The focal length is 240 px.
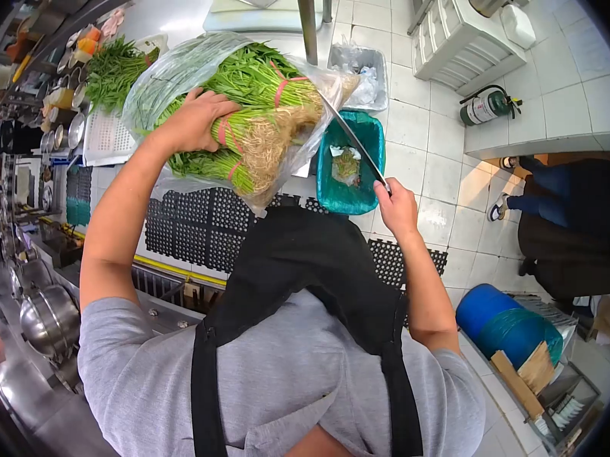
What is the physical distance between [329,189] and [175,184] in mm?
732

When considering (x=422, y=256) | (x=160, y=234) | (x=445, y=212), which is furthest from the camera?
(x=160, y=234)

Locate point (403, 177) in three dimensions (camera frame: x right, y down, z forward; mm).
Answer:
(651, -332, 1417)

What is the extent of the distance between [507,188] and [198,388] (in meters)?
2.105

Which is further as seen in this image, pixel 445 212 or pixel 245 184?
pixel 445 212

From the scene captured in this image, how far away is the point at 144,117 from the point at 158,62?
14.1 centimetres

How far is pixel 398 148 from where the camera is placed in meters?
1.393

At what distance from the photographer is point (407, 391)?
175 millimetres

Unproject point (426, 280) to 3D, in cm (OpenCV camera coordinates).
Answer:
(24.7, 10.6, 42.1)

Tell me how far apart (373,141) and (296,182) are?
635mm

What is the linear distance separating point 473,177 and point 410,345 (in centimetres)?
165.4

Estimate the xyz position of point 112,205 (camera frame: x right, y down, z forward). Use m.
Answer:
(-0.287, -0.033, 0.262)

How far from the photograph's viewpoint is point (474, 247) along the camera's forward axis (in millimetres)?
1463

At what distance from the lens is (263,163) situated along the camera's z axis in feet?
1.360

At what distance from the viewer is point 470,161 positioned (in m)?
1.341

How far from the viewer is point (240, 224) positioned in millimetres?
1515

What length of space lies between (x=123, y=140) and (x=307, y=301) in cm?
84.2

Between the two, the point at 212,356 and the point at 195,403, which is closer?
the point at 195,403

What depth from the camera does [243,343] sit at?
0.212 metres

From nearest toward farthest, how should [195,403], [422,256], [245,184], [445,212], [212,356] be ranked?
[195,403], [212,356], [422,256], [245,184], [445,212]

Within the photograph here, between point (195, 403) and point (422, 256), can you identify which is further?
point (422, 256)

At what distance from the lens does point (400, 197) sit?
0.472m

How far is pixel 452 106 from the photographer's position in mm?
1295
